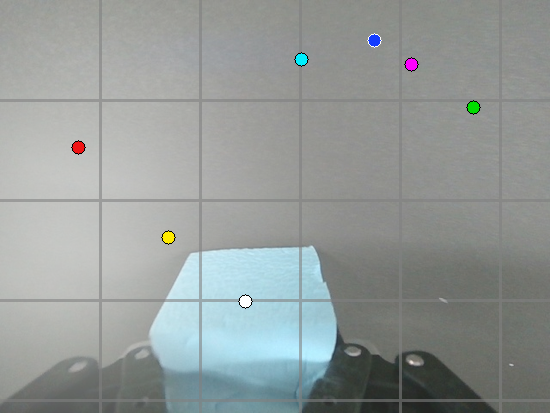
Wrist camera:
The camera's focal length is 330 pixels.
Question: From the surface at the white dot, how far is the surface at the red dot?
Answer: roughly 4.3 inches

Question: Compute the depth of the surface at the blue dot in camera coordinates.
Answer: roughly 6.0 inches

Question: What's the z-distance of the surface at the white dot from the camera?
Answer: roughly 5.0 inches

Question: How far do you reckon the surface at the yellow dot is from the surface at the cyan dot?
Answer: roughly 4.1 inches

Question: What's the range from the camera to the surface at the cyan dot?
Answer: roughly 6.0 inches

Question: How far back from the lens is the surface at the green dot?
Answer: roughly 6.0 inches

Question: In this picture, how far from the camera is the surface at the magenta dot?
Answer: roughly 5.9 inches

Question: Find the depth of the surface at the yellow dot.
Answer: roughly 6.5 inches

